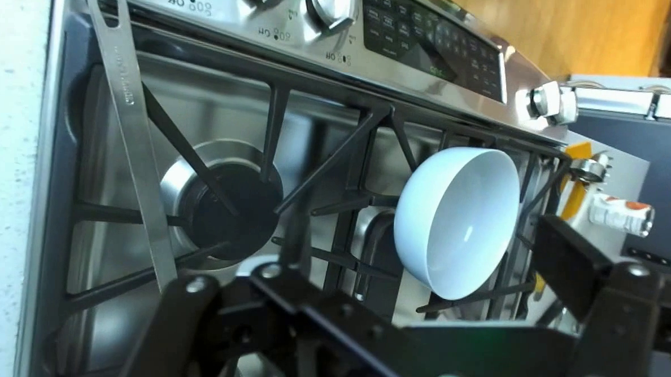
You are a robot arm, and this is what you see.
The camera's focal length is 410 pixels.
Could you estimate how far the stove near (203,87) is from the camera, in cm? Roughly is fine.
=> roughly 35 cm
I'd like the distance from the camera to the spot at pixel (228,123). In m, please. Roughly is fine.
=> roughly 0.38 m
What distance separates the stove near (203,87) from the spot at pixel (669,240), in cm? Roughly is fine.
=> roughly 133 cm
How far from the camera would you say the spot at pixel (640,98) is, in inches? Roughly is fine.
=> roughly 49 in
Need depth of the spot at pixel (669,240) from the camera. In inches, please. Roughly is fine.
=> roughly 45 in
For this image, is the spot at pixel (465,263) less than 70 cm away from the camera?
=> yep
